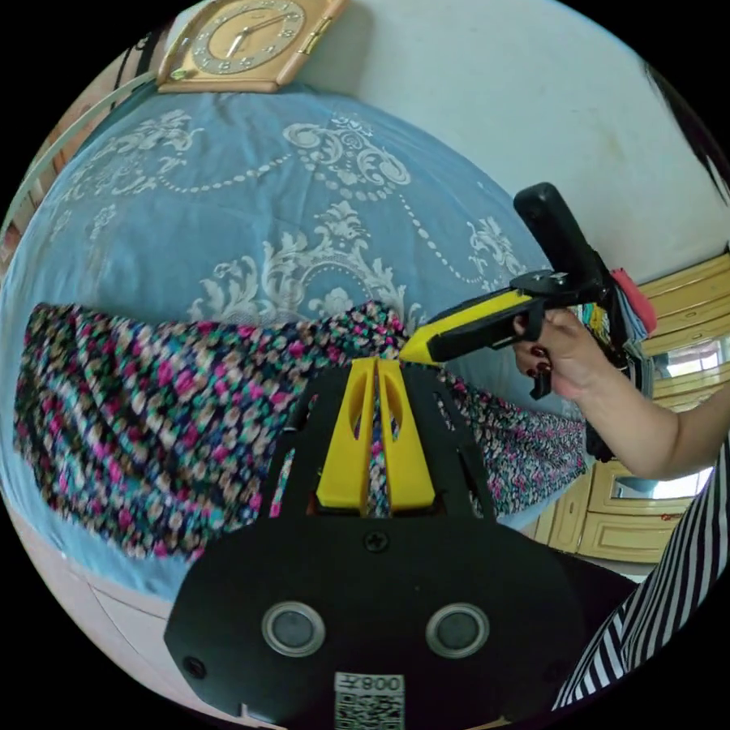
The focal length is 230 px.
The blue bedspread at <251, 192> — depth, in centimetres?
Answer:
Close to 20.5 cm.
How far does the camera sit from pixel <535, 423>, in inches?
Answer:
13.0 in from the camera.
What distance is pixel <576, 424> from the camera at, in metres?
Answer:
0.454 m or so.
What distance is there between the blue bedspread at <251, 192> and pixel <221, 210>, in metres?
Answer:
It's about 0.045 m.
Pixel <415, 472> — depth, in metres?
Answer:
About 0.068 m from the camera.
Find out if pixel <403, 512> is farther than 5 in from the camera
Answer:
No
